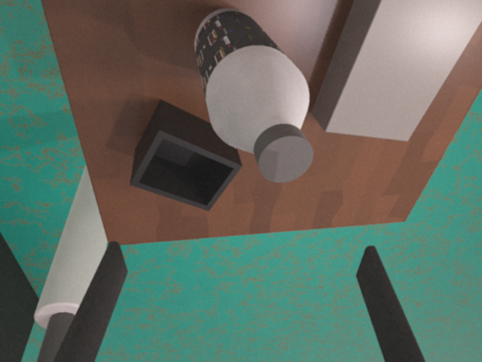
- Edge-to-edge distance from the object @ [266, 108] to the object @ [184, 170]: 5.1 centimeters
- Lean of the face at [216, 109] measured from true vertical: 28 degrees
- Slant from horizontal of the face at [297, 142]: 0 degrees
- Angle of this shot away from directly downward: 40 degrees
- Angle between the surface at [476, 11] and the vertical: 90 degrees
